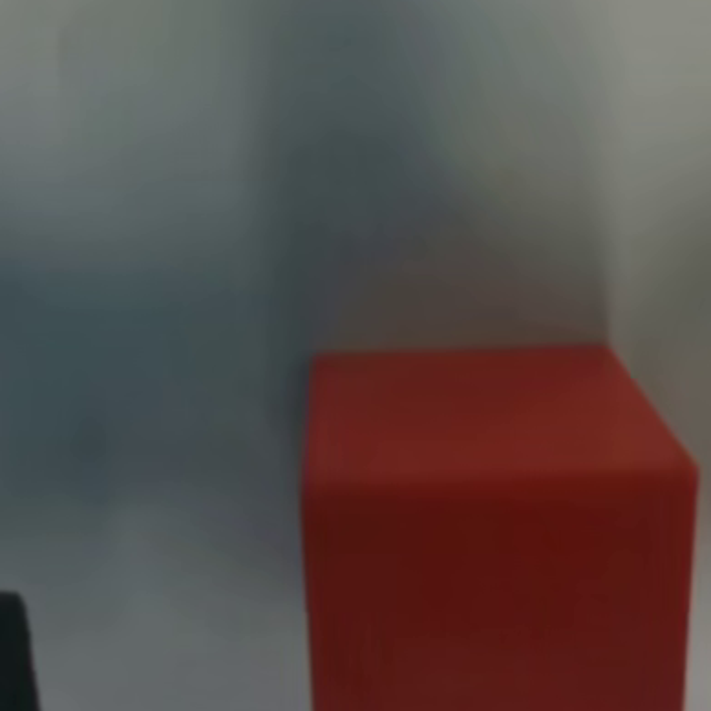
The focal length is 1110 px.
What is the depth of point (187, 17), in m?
0.14
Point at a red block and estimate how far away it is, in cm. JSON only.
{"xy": [499, 552], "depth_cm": 11.8}
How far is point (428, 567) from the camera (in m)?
0.12
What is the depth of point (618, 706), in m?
0.12
